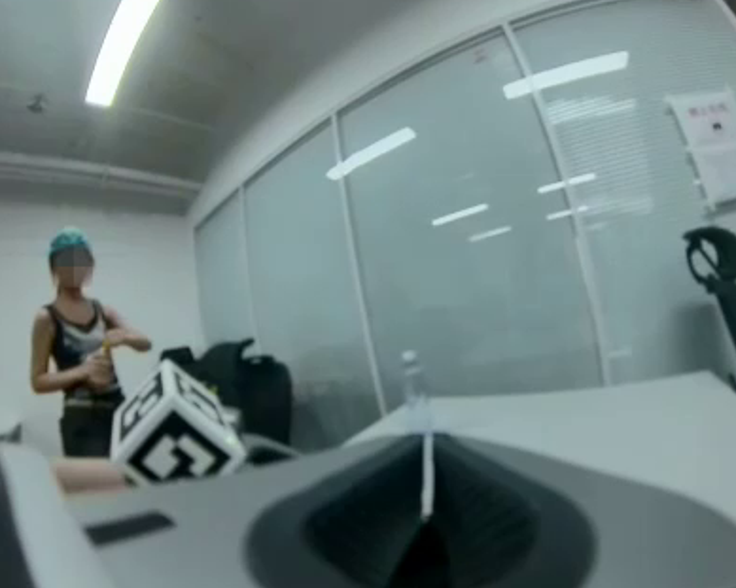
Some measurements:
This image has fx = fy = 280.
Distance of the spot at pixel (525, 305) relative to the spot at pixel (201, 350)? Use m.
They're about 3.194 metres apart.

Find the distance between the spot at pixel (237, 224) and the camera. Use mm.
2401 millimetres from the camera.

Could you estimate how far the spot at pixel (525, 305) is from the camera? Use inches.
I'd estimate 40.3 inches.

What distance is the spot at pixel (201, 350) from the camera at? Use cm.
Approximately 298.3 centimetres.

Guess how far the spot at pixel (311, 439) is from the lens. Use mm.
About 1908 millimetres.

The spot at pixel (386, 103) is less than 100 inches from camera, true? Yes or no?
Yes.

